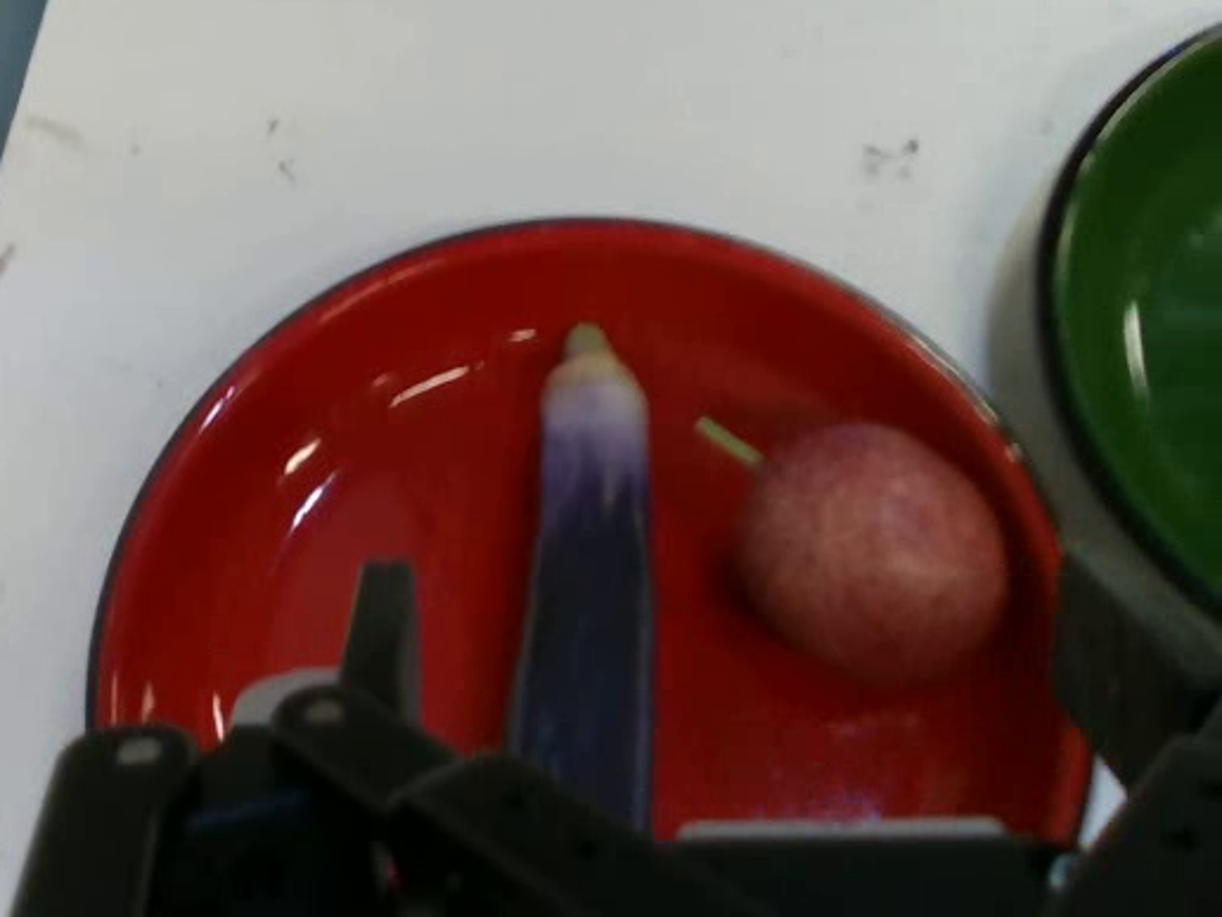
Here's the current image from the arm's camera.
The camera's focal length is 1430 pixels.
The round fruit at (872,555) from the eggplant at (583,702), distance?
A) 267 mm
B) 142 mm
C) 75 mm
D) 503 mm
C
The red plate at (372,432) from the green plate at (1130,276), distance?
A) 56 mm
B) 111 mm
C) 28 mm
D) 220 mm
D
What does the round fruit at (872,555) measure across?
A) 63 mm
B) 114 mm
A
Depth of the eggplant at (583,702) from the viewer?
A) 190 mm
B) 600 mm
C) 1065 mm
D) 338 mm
D
